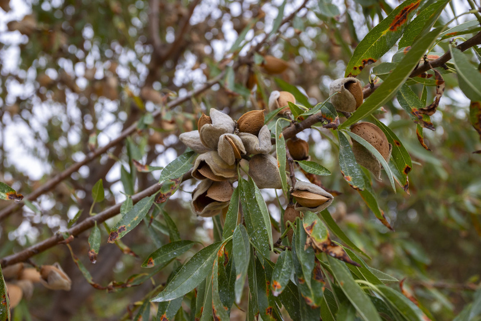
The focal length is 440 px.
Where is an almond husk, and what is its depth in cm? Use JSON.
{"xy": [310, 197], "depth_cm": 36.5}
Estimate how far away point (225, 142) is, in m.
0.371
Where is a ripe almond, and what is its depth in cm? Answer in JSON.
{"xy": [309, 199], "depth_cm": 36.5}
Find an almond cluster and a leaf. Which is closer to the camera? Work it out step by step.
Almond cluster: pixel (225, 156), depth ≈ 38.1 cm
Leaf: pixel (393, 79), depth ≈ 32.8 cm
Comparison: 32.8 < 38.1
Closer to the camera: leaf
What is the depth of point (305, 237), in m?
0.343
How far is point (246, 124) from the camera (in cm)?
40.5
